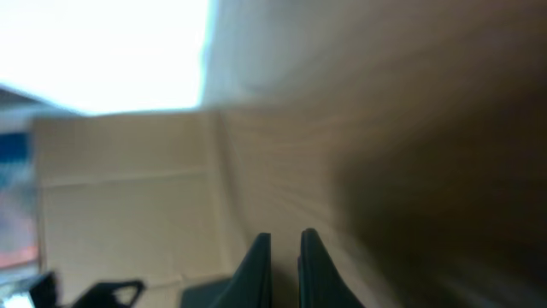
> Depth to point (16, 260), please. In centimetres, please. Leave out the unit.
82.9
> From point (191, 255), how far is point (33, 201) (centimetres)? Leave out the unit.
51.7
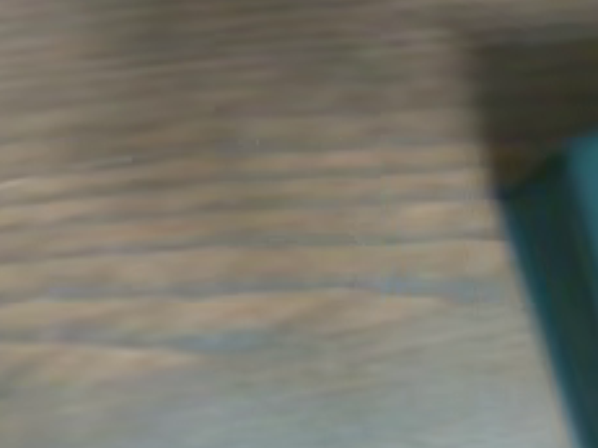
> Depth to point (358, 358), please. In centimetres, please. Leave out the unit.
28.6
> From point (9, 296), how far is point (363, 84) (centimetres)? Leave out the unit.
14.0
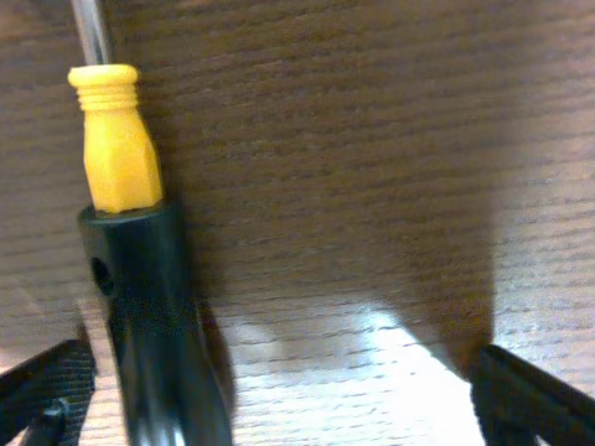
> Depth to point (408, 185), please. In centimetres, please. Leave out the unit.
8.1
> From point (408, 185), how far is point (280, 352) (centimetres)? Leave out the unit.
4.8
